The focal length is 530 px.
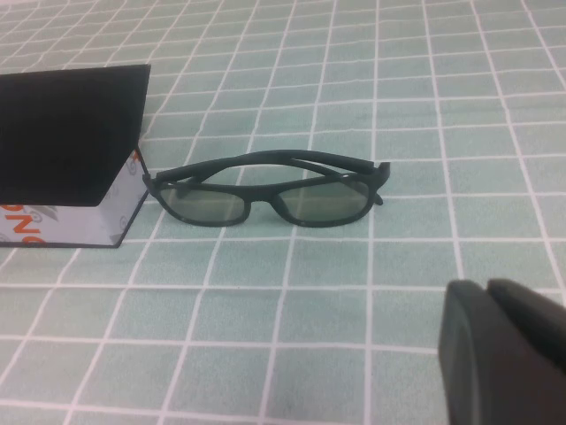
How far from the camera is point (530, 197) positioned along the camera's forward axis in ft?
1.096

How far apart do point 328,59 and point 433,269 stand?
290 mm

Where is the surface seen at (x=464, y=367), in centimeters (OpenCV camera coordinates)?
(2.6, 2.0, 7.6)

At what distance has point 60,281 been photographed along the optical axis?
33.8 cm

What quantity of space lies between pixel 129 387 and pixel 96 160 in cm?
16.1

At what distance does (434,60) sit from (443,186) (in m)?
0.183

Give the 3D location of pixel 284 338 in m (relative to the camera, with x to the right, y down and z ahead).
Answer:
(0.002, 0.060, 0.279)

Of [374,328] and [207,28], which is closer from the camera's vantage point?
[374,328]

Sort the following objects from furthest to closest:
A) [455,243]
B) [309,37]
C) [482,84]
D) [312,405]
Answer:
[309,37], [482,84], [455,243], [312,405]

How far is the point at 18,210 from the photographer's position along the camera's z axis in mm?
343

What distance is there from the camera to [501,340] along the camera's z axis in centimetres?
8.5

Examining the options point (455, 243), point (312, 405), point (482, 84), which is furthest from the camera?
point (482, 84)

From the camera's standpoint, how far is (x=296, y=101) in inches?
18.46

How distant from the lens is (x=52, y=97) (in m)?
0.419

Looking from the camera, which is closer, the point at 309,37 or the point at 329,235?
the point at 329,235

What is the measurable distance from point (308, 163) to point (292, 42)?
246 mm

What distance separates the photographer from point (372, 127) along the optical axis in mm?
419

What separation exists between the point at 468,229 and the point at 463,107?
0.459 feet

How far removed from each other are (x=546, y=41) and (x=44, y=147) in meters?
0.429

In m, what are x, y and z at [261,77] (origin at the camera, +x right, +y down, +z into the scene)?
(-0.019, -0.141, 0.516)

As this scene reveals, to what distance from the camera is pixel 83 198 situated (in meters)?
0.338

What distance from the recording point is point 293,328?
0.284m

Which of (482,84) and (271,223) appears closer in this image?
(271,223)
